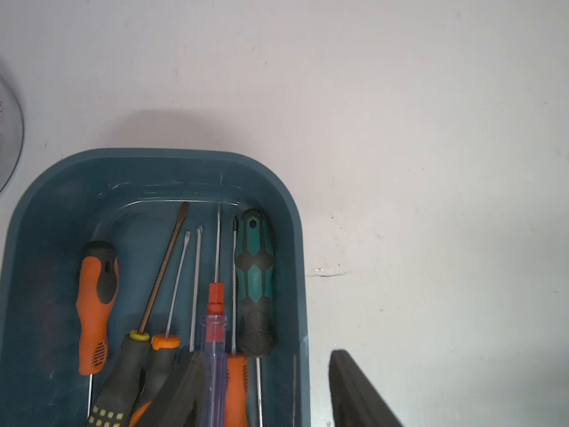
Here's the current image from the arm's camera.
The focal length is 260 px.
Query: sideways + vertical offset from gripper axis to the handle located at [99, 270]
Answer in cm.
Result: It's 10.7 centimetres to the left and 3.5 centimetres down.
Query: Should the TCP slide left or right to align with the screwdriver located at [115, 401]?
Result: Left, judging by the image.
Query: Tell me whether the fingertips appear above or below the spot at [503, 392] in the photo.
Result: In the photo, the fingertips are above the spot at [503, 392].
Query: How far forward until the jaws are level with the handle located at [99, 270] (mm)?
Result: Approximately 84 millimetres.
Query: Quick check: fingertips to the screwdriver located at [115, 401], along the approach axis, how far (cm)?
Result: The screwdriver located at [115, 401] is 3.8 centimetres ahead.
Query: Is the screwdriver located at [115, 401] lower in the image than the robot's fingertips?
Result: Yes.
